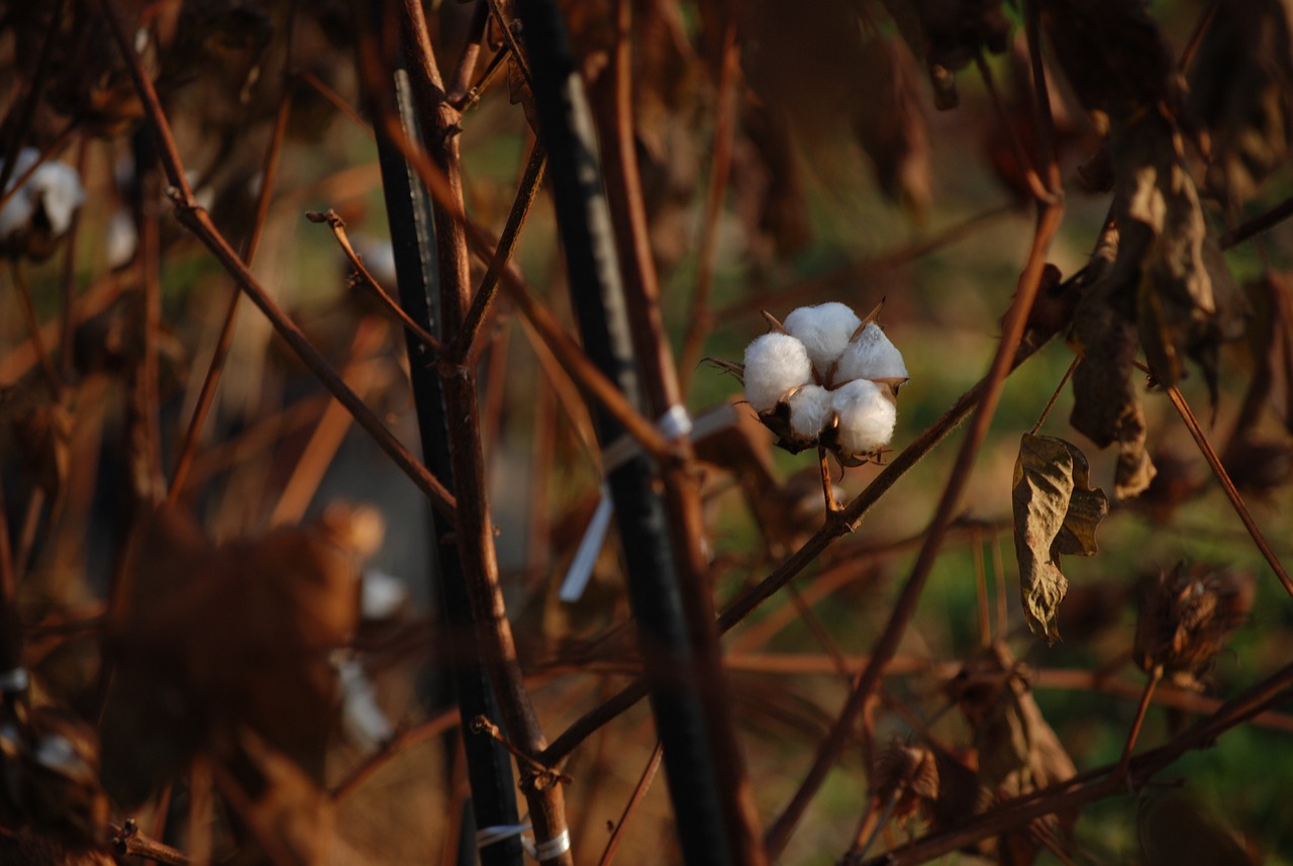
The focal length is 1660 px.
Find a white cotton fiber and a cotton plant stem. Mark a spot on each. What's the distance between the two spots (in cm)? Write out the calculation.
White cotton fiber: pixel (871, 357), depth ~ 67.4 cm
Cotton plant stem: pixel (797, 557), depth ~ 65.8 cm
Difference in the image plane ~ 8.6 cm
Depth difference = 67.4 - 65.8 = 1.6 cm
Distance = sqrt(difference in the image plane**2 + depth difference**2) = sqrt(8.6**2 + 1.6**2) = 8.7 cm
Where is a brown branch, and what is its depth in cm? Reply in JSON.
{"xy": [931, 542], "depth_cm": 54.7}
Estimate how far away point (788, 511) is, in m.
0.948
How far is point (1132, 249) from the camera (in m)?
0.555
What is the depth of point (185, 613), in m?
0.510
